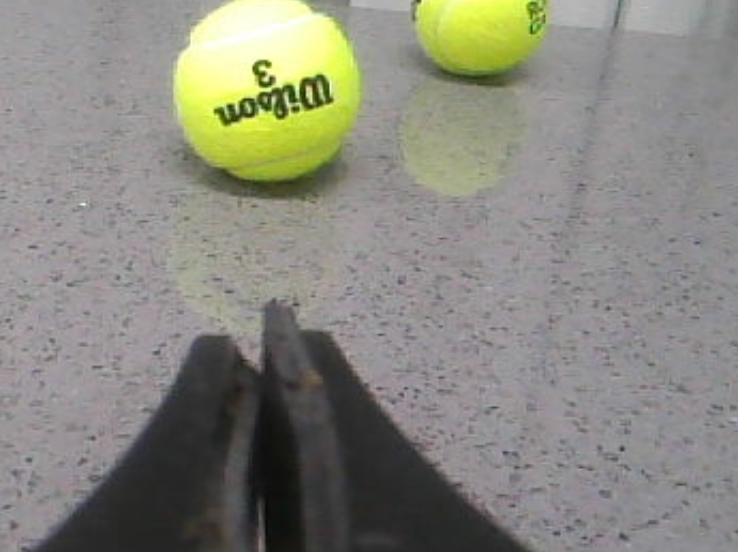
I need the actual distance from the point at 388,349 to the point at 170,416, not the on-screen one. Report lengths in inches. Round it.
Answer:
They're about 8 inches apart.
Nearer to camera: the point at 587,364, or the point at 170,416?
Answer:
The point at 170,416.
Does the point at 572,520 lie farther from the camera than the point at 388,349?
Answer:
no
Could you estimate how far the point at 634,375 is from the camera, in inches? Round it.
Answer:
About 12 inches.
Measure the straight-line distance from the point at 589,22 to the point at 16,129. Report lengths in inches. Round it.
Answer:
Around 15 inches, point to point.
